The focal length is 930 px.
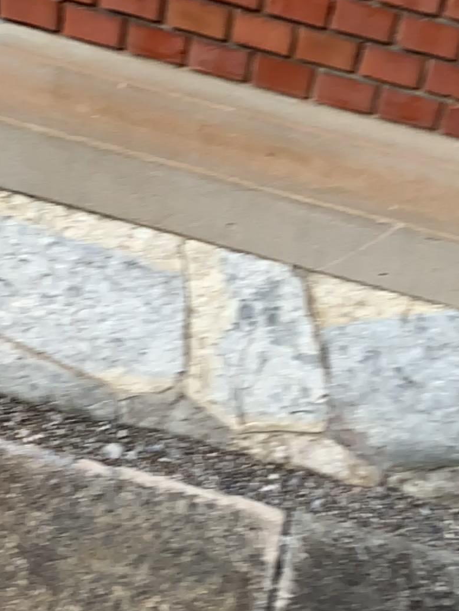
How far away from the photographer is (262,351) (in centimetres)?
199

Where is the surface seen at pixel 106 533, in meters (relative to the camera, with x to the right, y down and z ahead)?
(-0.24, 0.46, 1.96)

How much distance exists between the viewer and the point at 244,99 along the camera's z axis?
5.81ft

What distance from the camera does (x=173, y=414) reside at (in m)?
2.13

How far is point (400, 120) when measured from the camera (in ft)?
5.70

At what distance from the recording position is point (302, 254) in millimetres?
1828

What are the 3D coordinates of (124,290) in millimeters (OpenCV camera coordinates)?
(-216, -34, 1965)

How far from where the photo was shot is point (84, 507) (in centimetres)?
200

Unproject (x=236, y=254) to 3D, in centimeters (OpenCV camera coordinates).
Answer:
(1, -10, 186)

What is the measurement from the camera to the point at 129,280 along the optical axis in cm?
195

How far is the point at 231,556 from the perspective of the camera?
1959mm

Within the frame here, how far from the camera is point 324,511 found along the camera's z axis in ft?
6.86
